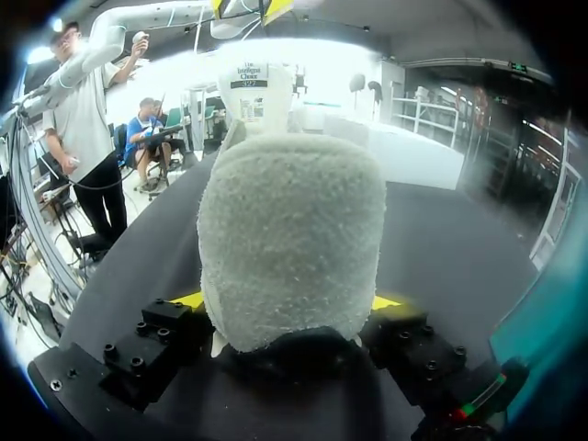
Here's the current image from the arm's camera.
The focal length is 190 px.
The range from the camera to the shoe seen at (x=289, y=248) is 0.056 m.
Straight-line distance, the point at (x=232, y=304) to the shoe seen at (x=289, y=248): 0.029 m.
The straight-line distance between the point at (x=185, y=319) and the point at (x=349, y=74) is 4.898 m.
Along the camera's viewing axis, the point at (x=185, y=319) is 0.065 m out.
